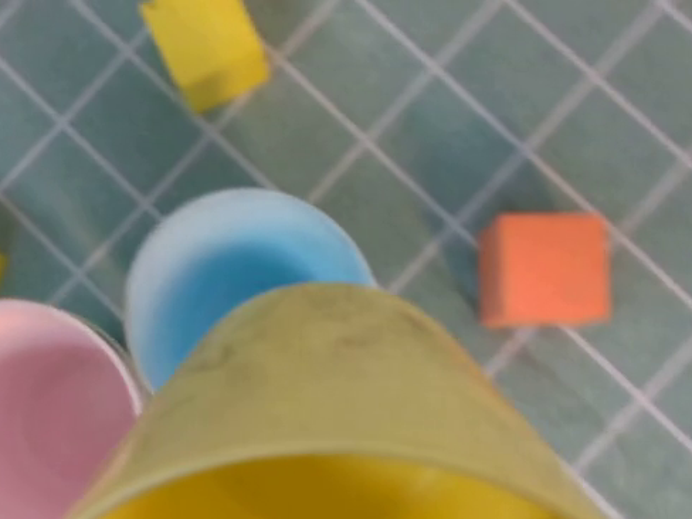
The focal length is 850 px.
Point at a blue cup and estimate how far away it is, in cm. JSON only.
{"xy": [237, 244], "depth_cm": 29.3}
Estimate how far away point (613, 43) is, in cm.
33.0
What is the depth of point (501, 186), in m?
0.332
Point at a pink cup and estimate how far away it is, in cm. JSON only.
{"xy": [10, 403], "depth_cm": 31.2}
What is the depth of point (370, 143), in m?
0.337
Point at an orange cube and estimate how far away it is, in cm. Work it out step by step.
Location: (543, 261)
Edge pixels: (542, 214), (546, 323)
Size in pixels = sqrt((546 - 542)^2 + (323 - 214)^2) = 109 px
Real size ≈ 4.0 cm
Distance from the camera = focal length * real size / size in pixels = 850 * 4.0 / 109 = 31.2 cm
